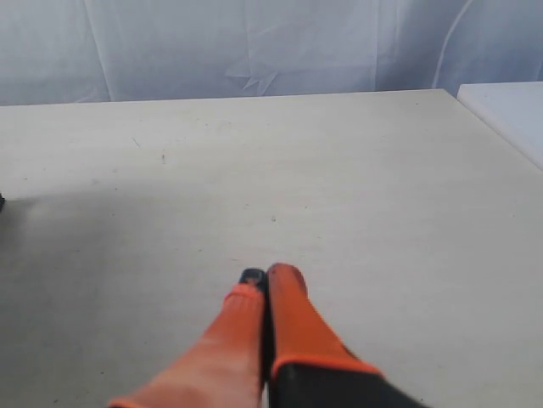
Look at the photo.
**From the camera's point of view, which is nearer: the spot at pixel 390,14 or the spot at pixel 65,361?**
The spot at pixel 65,361

**What is the distance between the camera and the spot at pixel 359,212 in m?**
0.434m

**The spot at pixel 233,224 further away than the spot at pixel 228,281? Reply YES or NO.**
YES

**Which is the more faraway one, the spot at pixel 456,201 or the spot at pixel 148,82?**
The spot at pixel 148,82

